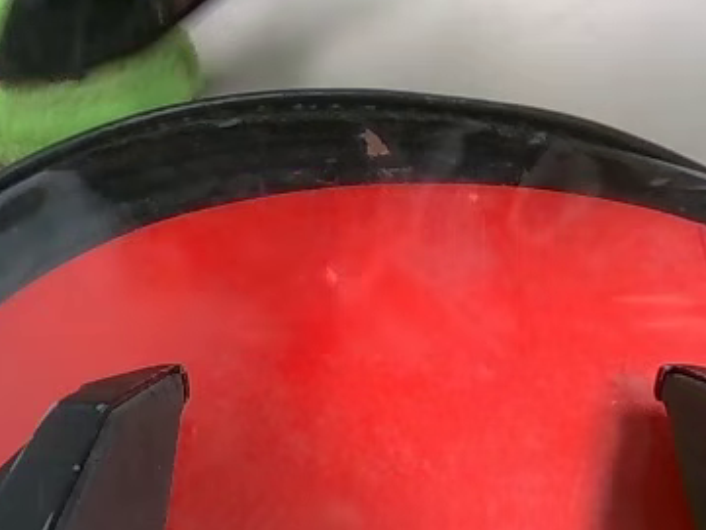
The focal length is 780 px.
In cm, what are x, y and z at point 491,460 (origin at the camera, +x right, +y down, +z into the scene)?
(1.9, 2.7, 10.5)

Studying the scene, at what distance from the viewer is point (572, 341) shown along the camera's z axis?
0.118 meters

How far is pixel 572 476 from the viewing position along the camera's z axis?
0.102m

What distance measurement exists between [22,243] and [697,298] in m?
0.114

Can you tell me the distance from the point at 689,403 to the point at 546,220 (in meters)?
0.047

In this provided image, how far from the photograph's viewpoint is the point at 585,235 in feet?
0.435

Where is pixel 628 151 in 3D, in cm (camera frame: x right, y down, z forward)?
(5.1, -2.1, 14.5)

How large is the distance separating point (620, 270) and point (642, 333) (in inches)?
0.52

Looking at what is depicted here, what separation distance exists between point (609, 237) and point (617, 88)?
0.209 feet

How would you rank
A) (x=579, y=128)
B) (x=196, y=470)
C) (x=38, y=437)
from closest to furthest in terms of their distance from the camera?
(x=38, y=437) < (x=196, y=470) < (x=579, y=128)

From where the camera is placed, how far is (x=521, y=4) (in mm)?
206

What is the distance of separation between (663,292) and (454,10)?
11.0 cm

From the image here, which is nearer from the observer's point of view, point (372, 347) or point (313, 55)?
point (372, 347)

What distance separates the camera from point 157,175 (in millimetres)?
145

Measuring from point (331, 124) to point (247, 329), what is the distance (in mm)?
49

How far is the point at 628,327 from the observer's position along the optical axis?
0.390 feet

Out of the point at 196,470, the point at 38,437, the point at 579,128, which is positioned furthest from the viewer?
the point at 579,128

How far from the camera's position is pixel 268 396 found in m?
0.114

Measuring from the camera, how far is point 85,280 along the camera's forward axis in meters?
0.135

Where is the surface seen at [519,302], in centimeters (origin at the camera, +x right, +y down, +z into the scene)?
(2.7, 0.6, 12.4)

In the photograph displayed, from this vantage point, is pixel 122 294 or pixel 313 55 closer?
pixel 122 294

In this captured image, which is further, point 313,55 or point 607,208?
point 313,55

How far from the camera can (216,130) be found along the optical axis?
150 millimetres
